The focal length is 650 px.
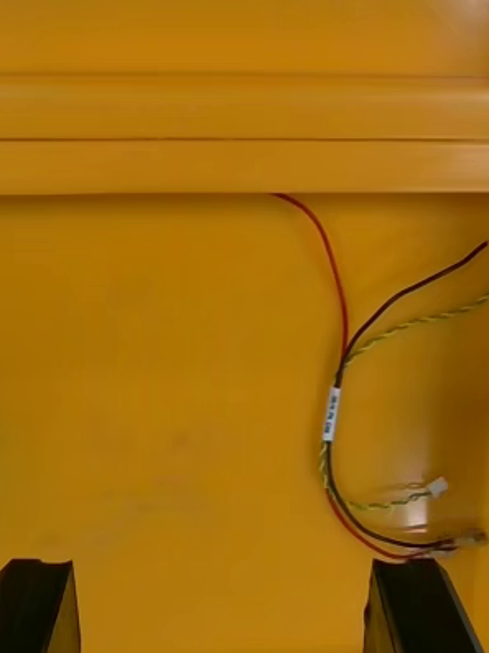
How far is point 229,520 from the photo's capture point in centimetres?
29.8

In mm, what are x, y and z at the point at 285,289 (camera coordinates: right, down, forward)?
(17, -15, 265)

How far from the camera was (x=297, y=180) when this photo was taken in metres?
0.186

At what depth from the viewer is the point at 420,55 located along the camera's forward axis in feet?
0.785

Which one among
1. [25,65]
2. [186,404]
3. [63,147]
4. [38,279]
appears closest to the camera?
[63,147]

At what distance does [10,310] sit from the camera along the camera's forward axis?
255mm

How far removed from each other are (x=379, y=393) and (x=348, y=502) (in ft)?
0.174

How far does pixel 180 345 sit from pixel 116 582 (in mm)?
118

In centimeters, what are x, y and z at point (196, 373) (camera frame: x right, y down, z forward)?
(-2.0, 1.9, 27.3)

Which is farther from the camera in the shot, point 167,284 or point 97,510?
point 97,510

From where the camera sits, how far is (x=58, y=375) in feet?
0.874

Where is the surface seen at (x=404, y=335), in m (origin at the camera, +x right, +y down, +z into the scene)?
(0.067, 0.003, 0.277)

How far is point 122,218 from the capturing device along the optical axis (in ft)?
0.812

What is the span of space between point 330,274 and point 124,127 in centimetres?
11.7

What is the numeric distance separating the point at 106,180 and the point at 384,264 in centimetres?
13.0

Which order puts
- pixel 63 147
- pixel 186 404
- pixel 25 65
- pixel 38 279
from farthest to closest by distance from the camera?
pixel 186 404 → pixel 38 279 → pixel 25 65 → pixel 63 147

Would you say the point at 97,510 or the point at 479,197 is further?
the point at 97,510

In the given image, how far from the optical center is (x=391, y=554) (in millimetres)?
312

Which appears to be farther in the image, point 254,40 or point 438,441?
point 438,441

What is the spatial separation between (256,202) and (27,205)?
8.8cm

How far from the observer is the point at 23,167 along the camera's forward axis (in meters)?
0.177

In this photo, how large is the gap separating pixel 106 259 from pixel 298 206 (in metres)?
0.078

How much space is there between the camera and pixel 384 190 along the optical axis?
0.190 m
